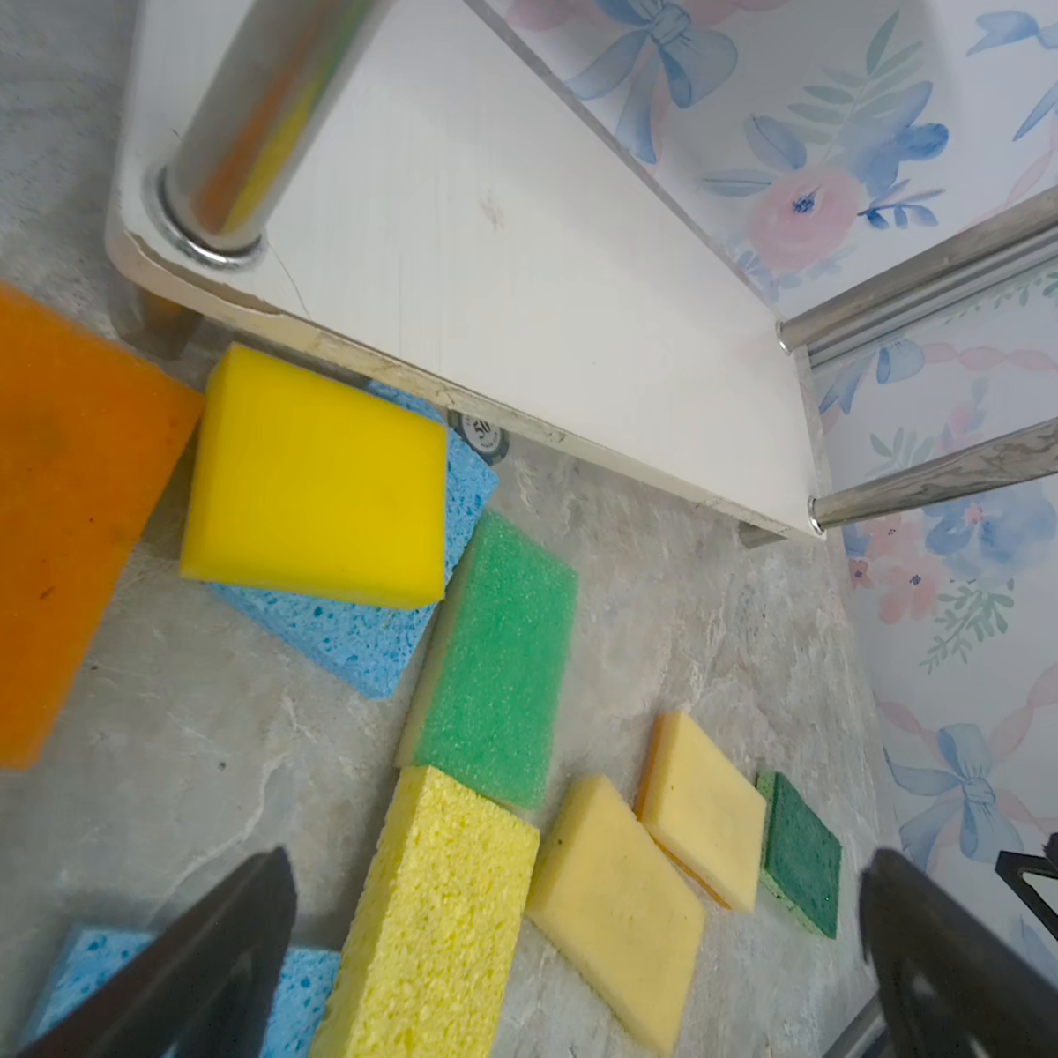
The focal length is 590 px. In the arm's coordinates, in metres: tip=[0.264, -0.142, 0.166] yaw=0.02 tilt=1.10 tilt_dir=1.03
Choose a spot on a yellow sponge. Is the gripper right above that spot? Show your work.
Yellow sponge: at (427, 953)
Where the gripper would land: (219, 848)
Gap right in the picture ≈ 0.068 m
Gap up in the picture ≈ -0.034 m
Picture right, in the arm's axes = (cos(yaw), sin(yaw)) = (cos(0.02), sin(0.02)) = (1.000, 0.020)
Picture up, in the arm's axes = (-sin(yaw), cos(yaw)) = (-0.020, 1.000)
Move = gap right · picture right + gap up · picture up = 0.068 · (1.000, 0.020) + (-0.034) · (-0.020, 1.000) = (0.069, -0.033) m
New position = tip + move = (0.264, -0.142) + (0.069, -0.033) = (0.333, -0.175) m
Length of the move = √(0.069² + (-0.033)²) = 0.076 m
Lined up (within 0.02 m)? 0.076 ≥ 0.02, so no
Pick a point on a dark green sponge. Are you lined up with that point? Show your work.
Dark green sponge: at (803, 850)
Where the gripper would land: (219, 848)
Gap right in the picture ≈ 0.411 m
Gap up in the picture ≈ -0.020 m
Picture right, in the arm's axes = (cos(yaw), sin(yaw)) = (cos(0.02), sin(0.02)) = (1.000, 0.020)
Picture up, in the arm's axes = (-sin(yaw), cos(yaw)) = (-0.020, 1.000)
Move = gap right · picture right + gap up · picture up = 0.411 · (1.000, 0.020) + (-0.020) · (-0.020, 1.000) = (0.411, -0.012) m
New position = tip + move = (0.264, -0.142) + (0.411, -0.012) = (0.675, -0.154) m
Length of the move = √(0.411² + (-0.012)²) = 0.411 m
Lined up (within 0.02 m)? 0.411 ≥ 0.02, so no
